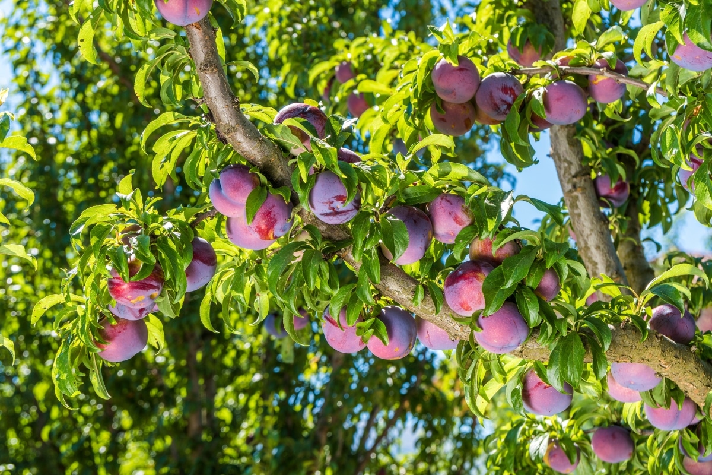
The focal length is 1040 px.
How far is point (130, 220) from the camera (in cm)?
87.7
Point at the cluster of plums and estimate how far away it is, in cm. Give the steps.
Pixel: (145, 302)
Edges: (97, 346), (207, 242)
Span in the image = sqrt((207 - 97)**2 + (346 - 242)**2) = 151 px
Real span ~ 13.0 cm
Distance = focal length * real span / span in the image = 1040 * 13.0 / 151 = 89.5 cm
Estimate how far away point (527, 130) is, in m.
1.040
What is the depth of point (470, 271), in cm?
86.3
